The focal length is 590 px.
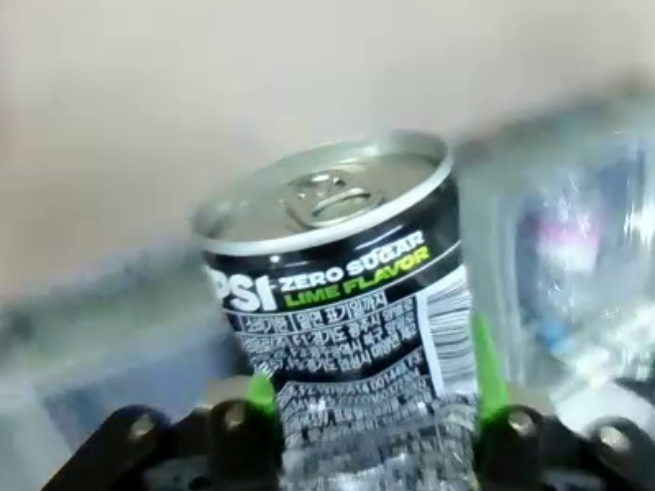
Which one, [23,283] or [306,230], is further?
[23,283]

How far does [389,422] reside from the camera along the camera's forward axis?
11.7cm

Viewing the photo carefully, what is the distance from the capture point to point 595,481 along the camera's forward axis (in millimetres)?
98

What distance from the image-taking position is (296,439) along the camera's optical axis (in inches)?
4.68

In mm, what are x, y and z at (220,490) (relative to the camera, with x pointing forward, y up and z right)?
(95, -42, -18)

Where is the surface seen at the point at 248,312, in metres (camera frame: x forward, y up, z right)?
(0.113, -0.013, -0.015)

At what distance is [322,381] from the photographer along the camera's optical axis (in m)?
0.116

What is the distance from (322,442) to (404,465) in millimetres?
18

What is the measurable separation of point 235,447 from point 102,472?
0.025 meters

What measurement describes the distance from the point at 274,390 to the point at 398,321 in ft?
0.096

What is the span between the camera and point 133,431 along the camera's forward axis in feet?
0.358

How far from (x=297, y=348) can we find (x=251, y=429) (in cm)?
1.8

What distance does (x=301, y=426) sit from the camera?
0.119 meters

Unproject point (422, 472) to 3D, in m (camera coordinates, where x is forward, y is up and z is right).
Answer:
(0.114, -0.047, 0.019)

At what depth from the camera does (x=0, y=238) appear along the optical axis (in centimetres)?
31.0

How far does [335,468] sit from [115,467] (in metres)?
0.044

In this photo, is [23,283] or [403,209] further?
[23,283]

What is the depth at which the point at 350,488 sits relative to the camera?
11.6 centimetres

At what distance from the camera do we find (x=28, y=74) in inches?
11.63
